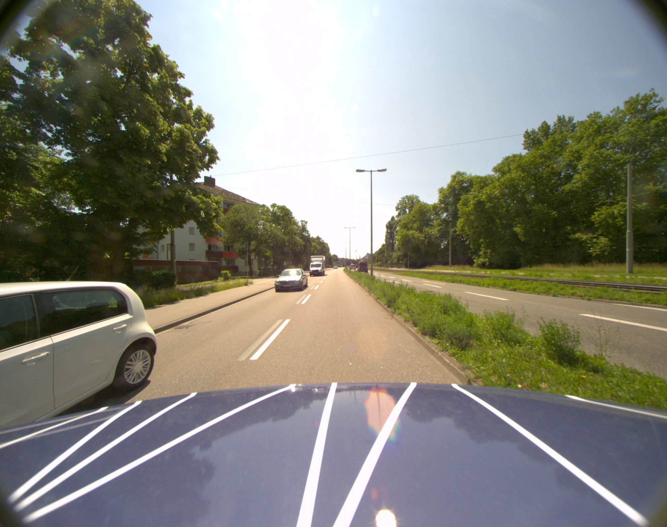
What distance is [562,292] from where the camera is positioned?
11.5 m

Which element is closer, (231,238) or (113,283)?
(113,283)

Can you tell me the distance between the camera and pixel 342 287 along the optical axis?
1766cm

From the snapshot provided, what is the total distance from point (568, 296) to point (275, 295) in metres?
14.8

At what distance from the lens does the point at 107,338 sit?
2.79 meters

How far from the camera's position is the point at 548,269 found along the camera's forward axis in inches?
1093

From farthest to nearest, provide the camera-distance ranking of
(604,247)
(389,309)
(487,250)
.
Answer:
(487,250) > (604,247) > (389,309)

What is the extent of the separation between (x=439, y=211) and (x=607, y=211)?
40.2 meters

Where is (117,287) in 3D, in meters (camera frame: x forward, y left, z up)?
(12.36, 11.49, -1.10)

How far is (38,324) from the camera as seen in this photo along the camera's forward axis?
88.1 inches

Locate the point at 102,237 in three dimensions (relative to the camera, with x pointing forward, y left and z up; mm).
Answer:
(11077, 10983, 1338)

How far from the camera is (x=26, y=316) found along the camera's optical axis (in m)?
2.18

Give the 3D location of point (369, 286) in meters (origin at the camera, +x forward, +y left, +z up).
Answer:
(12.89, -1.92, -1.10)

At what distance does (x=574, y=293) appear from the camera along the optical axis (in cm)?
1089

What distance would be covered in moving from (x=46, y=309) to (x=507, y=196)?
55.0 metres

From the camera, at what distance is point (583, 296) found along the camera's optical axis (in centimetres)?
1039

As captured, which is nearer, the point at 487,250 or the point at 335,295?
the point at 335,295

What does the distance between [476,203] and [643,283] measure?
30.8 meters

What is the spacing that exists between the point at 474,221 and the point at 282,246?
34845mm

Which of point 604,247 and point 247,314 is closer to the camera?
point 247,314

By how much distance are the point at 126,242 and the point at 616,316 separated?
76.4 feet

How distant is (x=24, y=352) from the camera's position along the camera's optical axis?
223 centimetres

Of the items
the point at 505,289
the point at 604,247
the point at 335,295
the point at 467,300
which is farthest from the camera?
the point at 604,247
